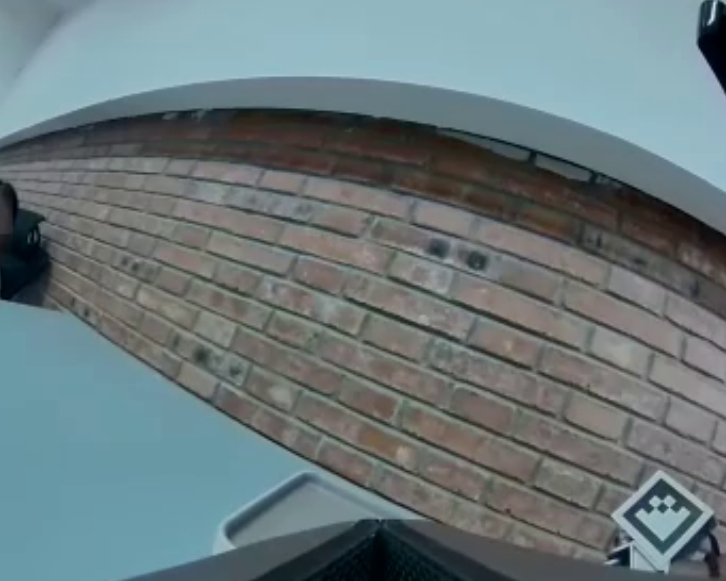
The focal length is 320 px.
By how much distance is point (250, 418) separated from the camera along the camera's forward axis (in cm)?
57.5

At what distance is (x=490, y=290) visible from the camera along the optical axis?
537mm

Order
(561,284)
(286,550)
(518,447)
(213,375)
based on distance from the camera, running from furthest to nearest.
(213,375)
(561,284)
(518,447)
(286,550)

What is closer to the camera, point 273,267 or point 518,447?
point 518,447

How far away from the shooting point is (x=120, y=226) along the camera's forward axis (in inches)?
33.51

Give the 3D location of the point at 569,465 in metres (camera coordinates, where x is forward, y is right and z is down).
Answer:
(0.417, 0.343, 0.271)

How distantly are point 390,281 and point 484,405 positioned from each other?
0.889ft

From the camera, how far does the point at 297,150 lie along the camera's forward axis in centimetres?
73.4

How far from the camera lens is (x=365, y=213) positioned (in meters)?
0.64

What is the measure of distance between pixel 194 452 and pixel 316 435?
0.21 meters

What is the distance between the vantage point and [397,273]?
588 millimetres

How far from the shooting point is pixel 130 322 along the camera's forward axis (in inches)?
28.78

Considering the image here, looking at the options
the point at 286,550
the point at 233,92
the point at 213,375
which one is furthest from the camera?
the point at 233,92

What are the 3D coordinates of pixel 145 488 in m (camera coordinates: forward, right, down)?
(0.267, -0.241, 0.202)

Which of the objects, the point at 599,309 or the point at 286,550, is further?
the point at 599,309

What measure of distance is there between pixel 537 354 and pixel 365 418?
0.31m

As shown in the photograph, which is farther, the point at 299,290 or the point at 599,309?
the point at 299,290

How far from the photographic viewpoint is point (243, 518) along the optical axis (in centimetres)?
25.1

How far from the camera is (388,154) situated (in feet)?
2.19

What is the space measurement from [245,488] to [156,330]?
507 millimetres

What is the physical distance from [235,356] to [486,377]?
1.588ft

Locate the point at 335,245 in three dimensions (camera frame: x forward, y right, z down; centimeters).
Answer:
(63.7, -5.4, -8.8)

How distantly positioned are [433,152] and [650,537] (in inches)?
26.90
